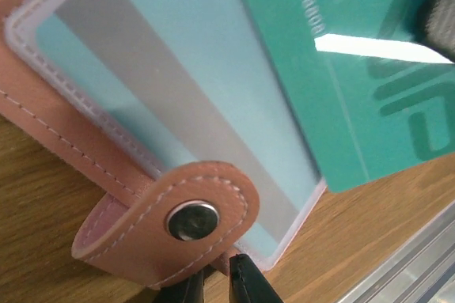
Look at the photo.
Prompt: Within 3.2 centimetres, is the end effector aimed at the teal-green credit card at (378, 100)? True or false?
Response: false

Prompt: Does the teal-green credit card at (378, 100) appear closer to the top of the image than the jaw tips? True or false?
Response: true

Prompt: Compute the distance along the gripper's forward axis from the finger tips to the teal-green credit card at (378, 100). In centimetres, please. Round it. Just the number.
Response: 1

